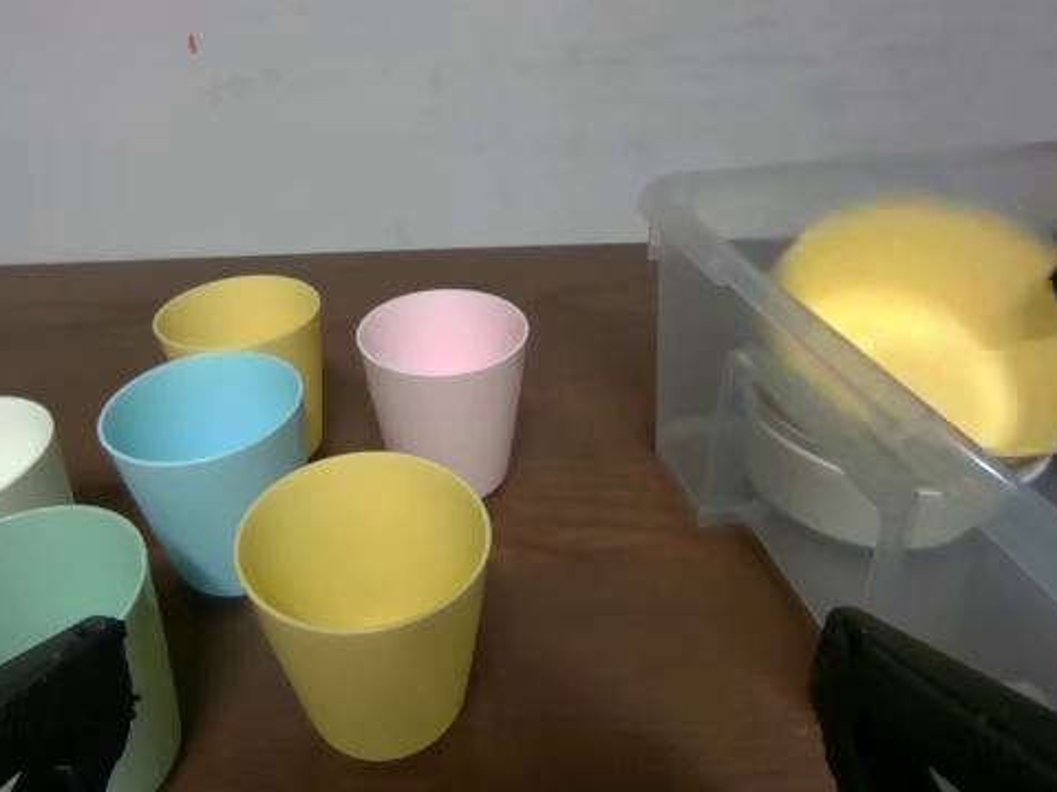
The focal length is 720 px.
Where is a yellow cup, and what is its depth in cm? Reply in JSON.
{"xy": [367, 530], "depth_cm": 25.3}
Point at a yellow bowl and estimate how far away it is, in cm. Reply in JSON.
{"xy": [916, 270], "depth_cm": 30.1}
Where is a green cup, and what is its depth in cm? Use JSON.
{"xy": [47, 570], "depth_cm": 23.3}
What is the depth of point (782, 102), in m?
0.527
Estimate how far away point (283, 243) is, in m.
0.591
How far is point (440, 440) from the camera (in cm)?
31.8
